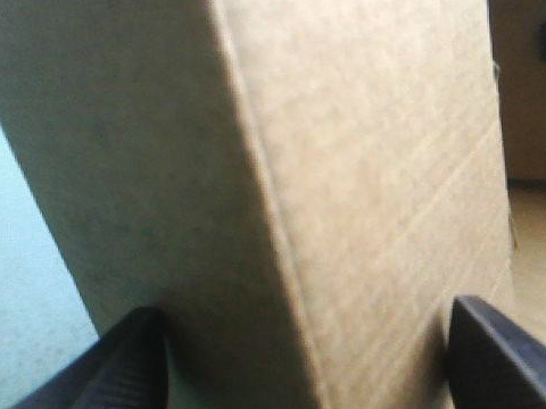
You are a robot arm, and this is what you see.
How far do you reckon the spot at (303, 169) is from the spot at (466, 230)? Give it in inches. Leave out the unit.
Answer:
2.9
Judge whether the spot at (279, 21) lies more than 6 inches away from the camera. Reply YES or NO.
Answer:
NO.
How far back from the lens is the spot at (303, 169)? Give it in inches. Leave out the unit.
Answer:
3.2
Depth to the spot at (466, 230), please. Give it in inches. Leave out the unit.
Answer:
5.5
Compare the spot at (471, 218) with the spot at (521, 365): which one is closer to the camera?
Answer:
spot at (521, 365)
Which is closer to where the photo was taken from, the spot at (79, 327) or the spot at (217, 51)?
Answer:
spot at (217, 51)
